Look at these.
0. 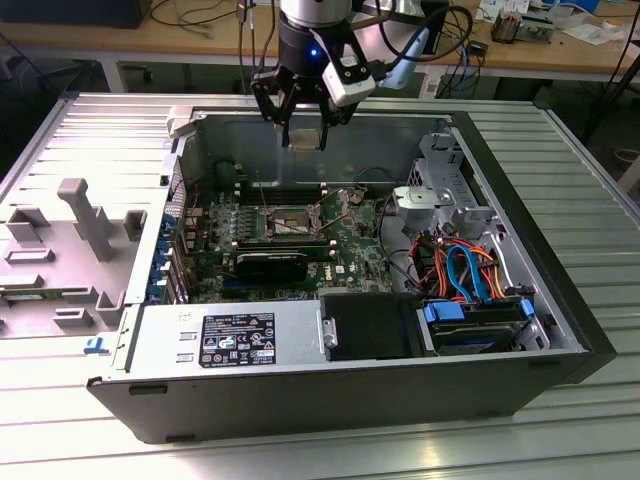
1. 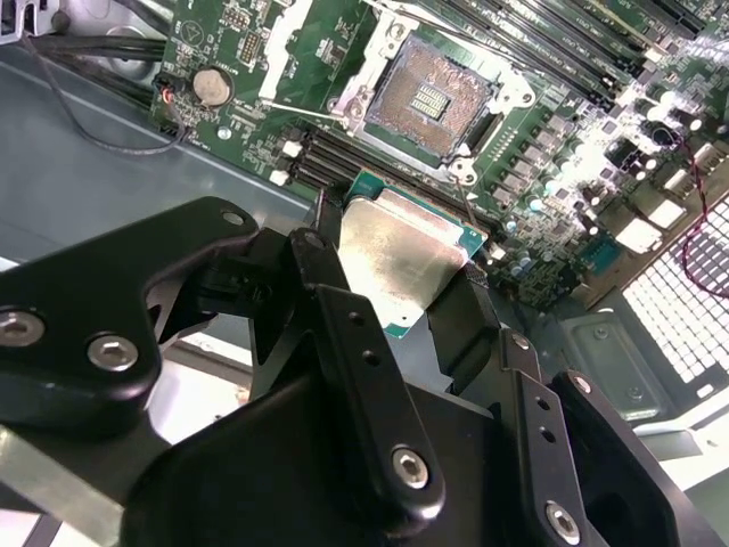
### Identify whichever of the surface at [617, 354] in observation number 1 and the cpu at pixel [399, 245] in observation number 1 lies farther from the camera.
The surface at [617, 354] in observation number 1

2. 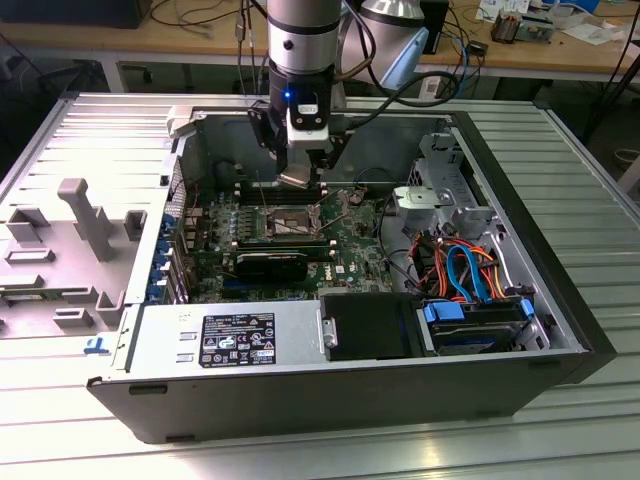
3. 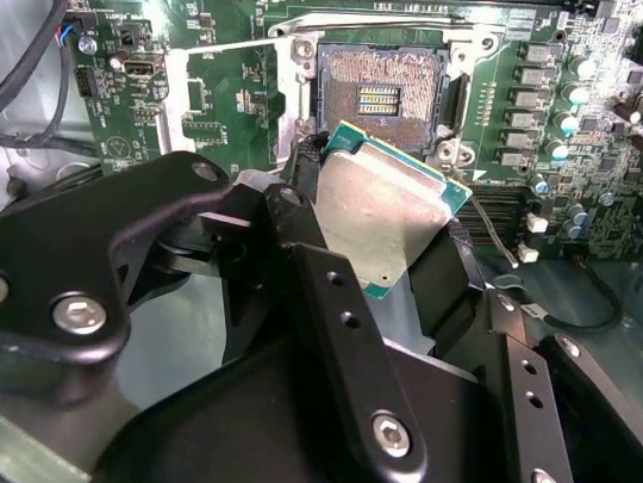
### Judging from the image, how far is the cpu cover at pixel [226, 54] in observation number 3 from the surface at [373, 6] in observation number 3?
About 7.0 centimeters

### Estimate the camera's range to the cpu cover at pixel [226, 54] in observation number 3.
About 21.6 centimeters

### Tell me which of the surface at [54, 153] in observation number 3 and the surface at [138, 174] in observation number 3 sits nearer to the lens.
The surface at [138, 174] in observation number 3

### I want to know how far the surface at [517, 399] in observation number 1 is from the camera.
About 9.4 centimeters

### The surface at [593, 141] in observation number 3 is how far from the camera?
About 23.1 centimeters

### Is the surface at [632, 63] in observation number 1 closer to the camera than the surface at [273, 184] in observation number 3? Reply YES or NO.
NO

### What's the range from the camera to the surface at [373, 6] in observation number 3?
About 19.9 centimeters

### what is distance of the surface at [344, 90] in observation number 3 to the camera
About 21.9 centimeters

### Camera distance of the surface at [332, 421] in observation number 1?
About 7.5 centimeters

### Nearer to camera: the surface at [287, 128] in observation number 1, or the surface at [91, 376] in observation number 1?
The surface at [91, 376] in observation number 1

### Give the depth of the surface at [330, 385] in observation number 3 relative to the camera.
About 7.0 centimeters

